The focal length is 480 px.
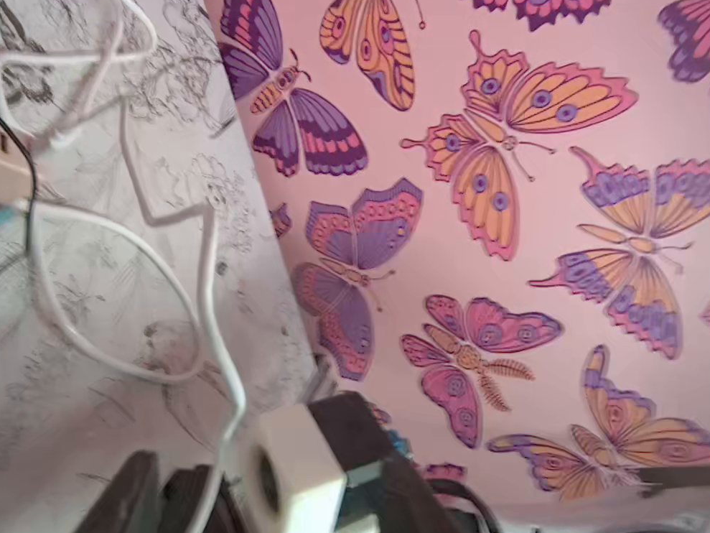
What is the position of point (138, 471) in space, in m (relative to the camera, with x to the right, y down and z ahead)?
(-0.039, 0.034, 0.086)

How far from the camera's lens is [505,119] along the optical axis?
2.096ft

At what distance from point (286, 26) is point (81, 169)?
40.2cm

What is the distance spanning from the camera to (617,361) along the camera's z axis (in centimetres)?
70.3

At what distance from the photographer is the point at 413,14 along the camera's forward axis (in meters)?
0.621

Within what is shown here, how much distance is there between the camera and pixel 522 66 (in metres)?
0.618

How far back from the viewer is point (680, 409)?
0.706m

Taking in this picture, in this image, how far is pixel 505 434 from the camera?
760 millimetres

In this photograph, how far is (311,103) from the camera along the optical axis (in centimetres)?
67.8

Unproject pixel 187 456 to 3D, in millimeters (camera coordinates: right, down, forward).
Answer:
(-152, 156, 431)

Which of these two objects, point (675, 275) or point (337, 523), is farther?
point (675, 275)

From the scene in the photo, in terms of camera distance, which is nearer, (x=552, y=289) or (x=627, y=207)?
(x=627, y=207)

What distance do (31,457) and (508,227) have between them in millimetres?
580

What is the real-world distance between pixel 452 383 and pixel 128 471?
2.297 feet

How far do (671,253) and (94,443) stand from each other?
0.655 meters

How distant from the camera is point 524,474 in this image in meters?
0.772

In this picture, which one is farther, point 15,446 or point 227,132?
point 227,132

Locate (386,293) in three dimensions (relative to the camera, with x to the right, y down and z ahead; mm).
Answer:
(39, 33, 736)

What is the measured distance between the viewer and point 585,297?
27.00 inches

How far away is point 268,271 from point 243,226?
0.076 meters

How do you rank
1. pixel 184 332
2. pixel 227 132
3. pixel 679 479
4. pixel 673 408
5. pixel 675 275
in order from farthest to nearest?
pixel 673 408
pixel 675 275
pixel 227 132
pixel 184 332
pixel 679 479

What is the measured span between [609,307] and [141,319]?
0.572m

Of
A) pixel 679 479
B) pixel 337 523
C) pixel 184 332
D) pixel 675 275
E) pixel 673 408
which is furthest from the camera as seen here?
pixel 673 408
